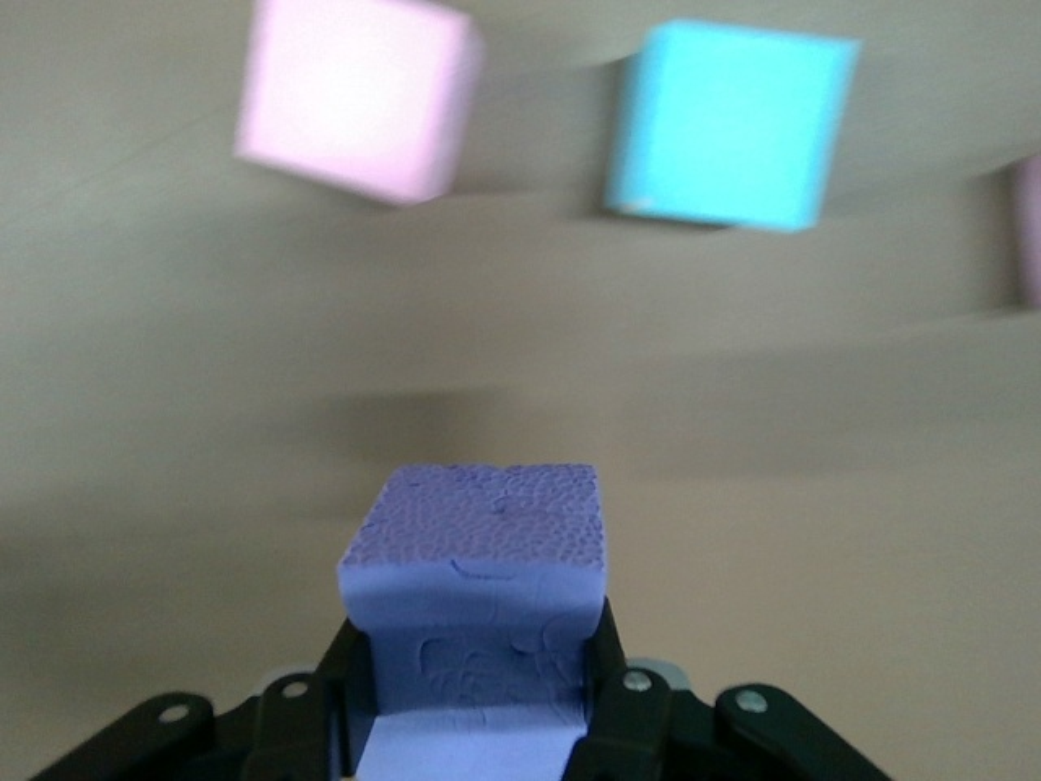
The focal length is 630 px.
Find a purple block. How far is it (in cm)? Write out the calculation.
Pixel: (475, 565)
Opposite edges: (342, 594), (604, 594)
Apparent size = 604 - 342 = 262 px
Actual size ≈ 5.5 cm
Distance from the camera = focal length × actual size / apparent size = 630 × 5.5 / 262 = 13.2 cm
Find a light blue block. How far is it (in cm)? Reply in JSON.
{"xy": [732, 109], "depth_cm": 20.3}
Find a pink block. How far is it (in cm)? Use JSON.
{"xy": [360, 85], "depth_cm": 20.5}
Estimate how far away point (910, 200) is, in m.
0.265
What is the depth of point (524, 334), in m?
0.290
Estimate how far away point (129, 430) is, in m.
0.313
